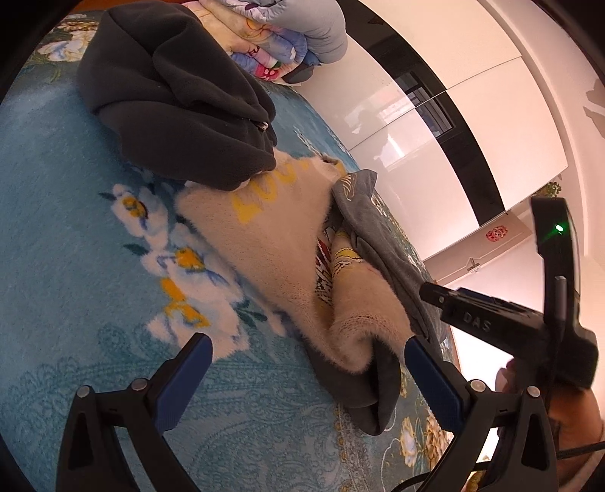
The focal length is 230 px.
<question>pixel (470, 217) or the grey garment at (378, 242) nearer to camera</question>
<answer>the grey garment at (378, 242)</answer>
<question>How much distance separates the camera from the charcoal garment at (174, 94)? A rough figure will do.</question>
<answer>approximately 13 cm</answer>
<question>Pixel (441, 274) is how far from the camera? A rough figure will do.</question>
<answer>approximately 274 cm</answer>
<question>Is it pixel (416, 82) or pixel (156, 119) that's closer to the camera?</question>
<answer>pixel (156, 119)</answer>
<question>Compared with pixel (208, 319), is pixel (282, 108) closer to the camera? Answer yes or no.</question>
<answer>no</answer>
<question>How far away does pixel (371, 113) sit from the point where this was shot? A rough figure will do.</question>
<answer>approximately 121 cm</answer>
